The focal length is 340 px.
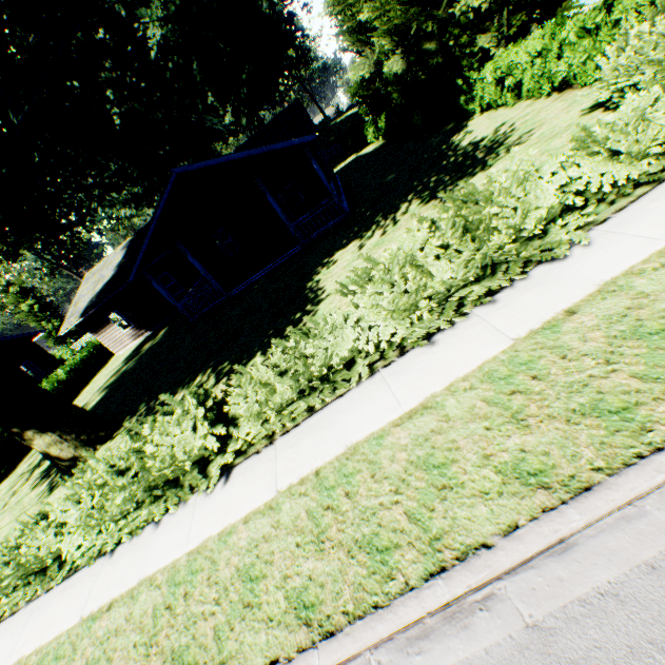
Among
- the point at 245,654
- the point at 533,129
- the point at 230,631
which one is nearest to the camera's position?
the point at 245,654

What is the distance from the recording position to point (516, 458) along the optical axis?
340 cm

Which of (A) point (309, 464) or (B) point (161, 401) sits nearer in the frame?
(A) point (309, 464)

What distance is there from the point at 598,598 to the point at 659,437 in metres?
1.40

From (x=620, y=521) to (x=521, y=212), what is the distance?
401 centimetres

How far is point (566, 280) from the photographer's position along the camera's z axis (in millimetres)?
4814

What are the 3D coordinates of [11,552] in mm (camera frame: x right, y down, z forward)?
(-6475, 4438, 6743)

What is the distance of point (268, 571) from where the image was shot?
13.4ft

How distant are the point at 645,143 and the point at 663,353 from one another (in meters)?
4.08

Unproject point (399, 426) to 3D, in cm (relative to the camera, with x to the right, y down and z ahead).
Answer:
(91, 128, 458)

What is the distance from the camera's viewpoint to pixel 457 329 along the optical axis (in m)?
5.38

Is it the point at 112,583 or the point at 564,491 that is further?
the point at 112,583

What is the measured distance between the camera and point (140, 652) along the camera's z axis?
427 centimetres

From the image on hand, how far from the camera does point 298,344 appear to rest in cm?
638

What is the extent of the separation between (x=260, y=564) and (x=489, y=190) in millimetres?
6626

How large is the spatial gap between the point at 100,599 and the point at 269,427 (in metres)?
3.83

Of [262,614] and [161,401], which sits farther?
[161,401]

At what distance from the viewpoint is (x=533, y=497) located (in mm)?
3065

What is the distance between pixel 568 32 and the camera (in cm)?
990

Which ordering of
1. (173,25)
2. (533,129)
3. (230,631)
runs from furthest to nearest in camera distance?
(173,25), (533,129), (230,631)

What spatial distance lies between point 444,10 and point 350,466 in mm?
22178

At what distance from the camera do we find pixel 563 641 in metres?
2.41

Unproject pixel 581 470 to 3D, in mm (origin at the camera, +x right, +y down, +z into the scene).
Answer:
(2219, 1237, 3013)
